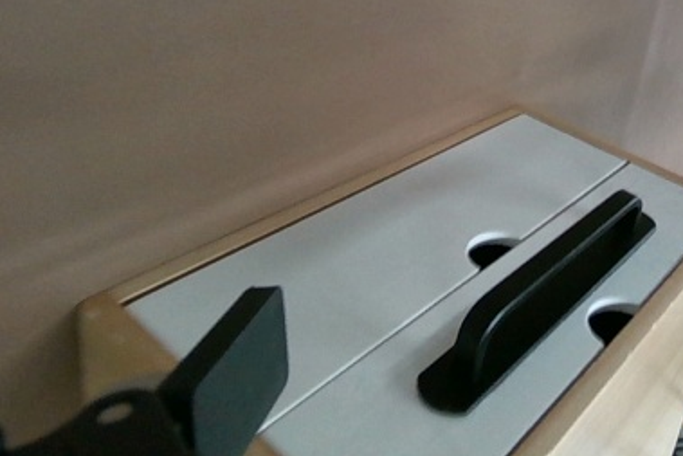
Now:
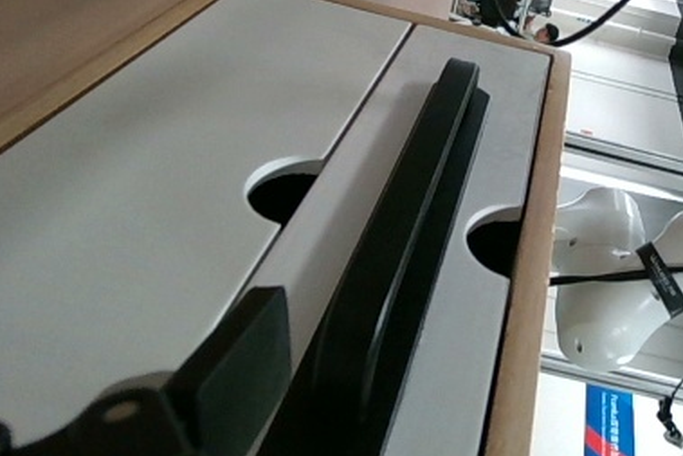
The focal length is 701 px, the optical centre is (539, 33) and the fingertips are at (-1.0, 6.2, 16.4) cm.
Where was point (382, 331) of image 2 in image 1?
[492, 331]
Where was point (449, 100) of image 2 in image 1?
[601, 216]
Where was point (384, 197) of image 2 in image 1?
[529, 262]
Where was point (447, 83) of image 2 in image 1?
[606, 206]
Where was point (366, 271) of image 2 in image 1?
[495, 295]
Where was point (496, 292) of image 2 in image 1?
[590, 350]
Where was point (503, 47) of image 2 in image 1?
out of view
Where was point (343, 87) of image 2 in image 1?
[555, 196]
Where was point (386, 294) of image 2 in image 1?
[500, 311]
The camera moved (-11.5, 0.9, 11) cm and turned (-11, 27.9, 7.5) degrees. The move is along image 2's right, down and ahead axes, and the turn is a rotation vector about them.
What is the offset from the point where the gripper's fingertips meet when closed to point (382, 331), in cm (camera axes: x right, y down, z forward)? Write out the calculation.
Match in image 1: (492, 331)
Lens distortion: small
Without the rotation = (492, 331) rotated by (11, -27.9, -7.5) degrees = (160, 240)
Disparity in x = 160 − 382 = -222 px
Pixels from centre = 160 − 539 = -379 px
Depth = (focal length × move right − pixels from centre × move ahead) / disparity = (701 × (-11.5) − (-379) × 11) / (-222) = (-8061.5 − (-4169)) / (-222) = -3892.5 / (-222) = 17.5 cm
Right of the camera = (x − centre x) × depth / focal length = (382 − 539) × 17.5 / 701 = -3.9 cm
Down from the camera = (y − centre y) × depth / focal length = (331 − 33) × 17.5 / 701 = 7.4 cm
From the fingertips = (right, down, depth) − fingertips = (-3.9, 7.4, 17.5) − (-1.0, 6.2, 16.4) = (-2.9, 1.2, 1.1) cm
Would closing now pinch that exact spot? maybe
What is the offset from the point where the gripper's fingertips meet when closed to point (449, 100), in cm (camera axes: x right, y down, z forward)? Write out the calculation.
Match in image 1: (601, 216)
Lens distortion: small
Without the rotation = (601, 216) rotated by (11, -27.9, -7.5) degrees = (264, 97)
Disparity in x = 264 − 449 = -185 px
Pixels from centre = 264 − 539 = -275 px
Depth = (focal length × move right − pixels from centre × move ahead) / disparity = (701 × (-11.5) − (-275) × 11) / (-185) = (-8061.5 − (-3025)) / (-185) = -5036.5 / (-185) = 27.2 cm
Right of the camera = (x − centre x) × depth / focal length = (449 − 539) × 27.2 / 701 = -3.5 cm
Down from the camera = (y − centre y) × depth / focal length = (100 − 33) × 27.2 / 701 = 2.6 cm
From the fingertips = (right, down, depth) − fingertips = (-3.5, 2.6, 27.2) − (-1.0, 6.2, 16.4) = (-2.5, -3.6, 10.8) cm
Would closing now pinch that exact spot? no
